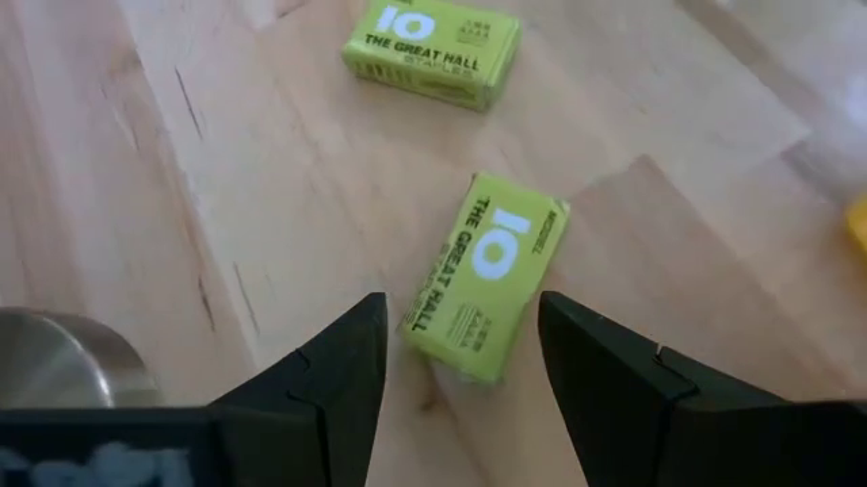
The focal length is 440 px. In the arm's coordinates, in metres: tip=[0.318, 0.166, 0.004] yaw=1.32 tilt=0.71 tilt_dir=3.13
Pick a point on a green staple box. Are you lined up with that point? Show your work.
Green staple box: at (485, 277)
Where the gripper would land if lowered straight down: (474, 317)
Offset right in the picture ≈ 0.004 m
Offset up in the picture ≈ 0.010 m
Picture right, in the arm's axes = (cos(yaw), sin(yaw)) = (cos(1.32), sin(1.32)) = (0.248, 0.969)
Picture up, in the arm's axes = (-sin(yaw), cos(yaw)) = (-0.969, 0.248)
Move = offset right × picture right + offset up × picture up = 0.004 × (0.248, 0.969) + 0.010 × (-0.969, 0.248) = (-0.009, 0.006) m
Target = tip + move = (0.318, 0.166) + (-0.009, 0.006) = (0.309, 0.172) m
Distance to move = √((-0.009)² + 0.006²) = 0.011 m
Lined up (within 0.02 m)? 0.011 < 0.02, so yes
